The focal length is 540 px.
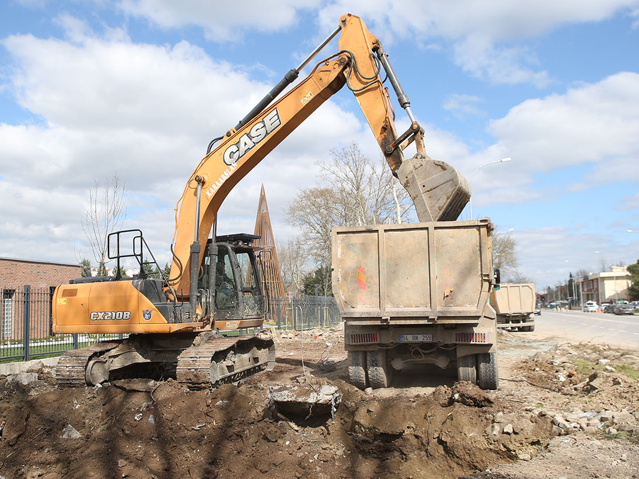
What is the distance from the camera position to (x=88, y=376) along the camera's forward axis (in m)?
8.64

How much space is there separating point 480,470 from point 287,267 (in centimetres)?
4672

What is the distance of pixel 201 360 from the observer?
8041 mm

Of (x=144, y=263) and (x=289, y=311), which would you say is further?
(x=289, y=311)

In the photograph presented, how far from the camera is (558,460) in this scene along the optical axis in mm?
5436

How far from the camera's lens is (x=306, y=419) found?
7.30 meters

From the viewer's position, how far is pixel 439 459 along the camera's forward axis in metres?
5.88

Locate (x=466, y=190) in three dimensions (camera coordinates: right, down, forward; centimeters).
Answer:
(211, -71, 806)

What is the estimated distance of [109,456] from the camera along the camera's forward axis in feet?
19.2

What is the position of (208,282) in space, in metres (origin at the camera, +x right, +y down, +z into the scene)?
(-1.93, 0.75, 9.34)

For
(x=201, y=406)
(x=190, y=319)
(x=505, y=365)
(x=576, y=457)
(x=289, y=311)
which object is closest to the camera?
(x=576, y=457)

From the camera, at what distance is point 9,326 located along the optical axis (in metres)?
15.8

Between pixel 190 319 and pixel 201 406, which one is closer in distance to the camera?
pixel 201 406

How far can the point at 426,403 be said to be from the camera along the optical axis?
7006 millimetres

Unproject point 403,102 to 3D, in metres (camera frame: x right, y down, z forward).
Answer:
(1.23, -2.02, 8.17)

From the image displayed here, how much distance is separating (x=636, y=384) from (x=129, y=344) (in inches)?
312

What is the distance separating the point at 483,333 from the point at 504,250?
46643 millimetres

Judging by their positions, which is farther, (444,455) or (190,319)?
(190,319)

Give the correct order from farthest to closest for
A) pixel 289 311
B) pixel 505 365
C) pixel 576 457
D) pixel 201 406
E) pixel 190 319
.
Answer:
pixel 289 311 > pixel 505 365 > pixel 190 319 > pixel 201 406 > pixel 576 457

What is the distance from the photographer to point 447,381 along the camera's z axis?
9415mm

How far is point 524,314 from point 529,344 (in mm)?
7298

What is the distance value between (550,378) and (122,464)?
7485 mm

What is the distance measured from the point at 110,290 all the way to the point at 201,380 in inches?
90.5
